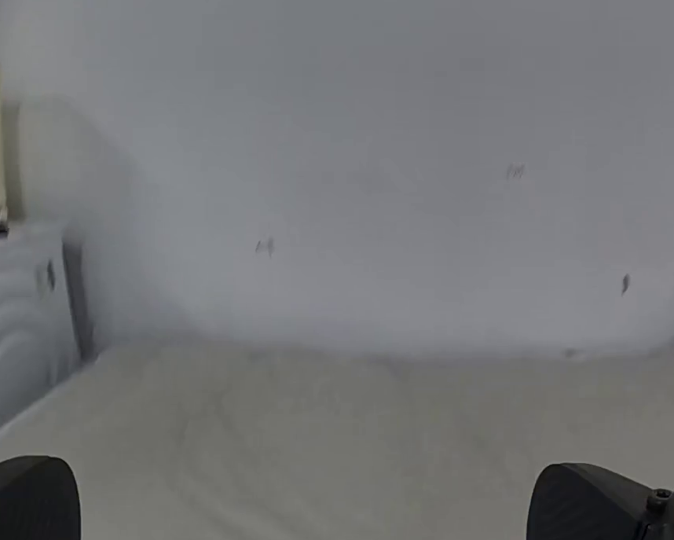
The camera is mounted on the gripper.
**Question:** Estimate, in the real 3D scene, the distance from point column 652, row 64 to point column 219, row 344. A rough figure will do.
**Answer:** Close to 1.37 m.

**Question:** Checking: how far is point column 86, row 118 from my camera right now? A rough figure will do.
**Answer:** Its depth is about 1.16 m.

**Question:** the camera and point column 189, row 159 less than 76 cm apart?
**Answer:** Nope

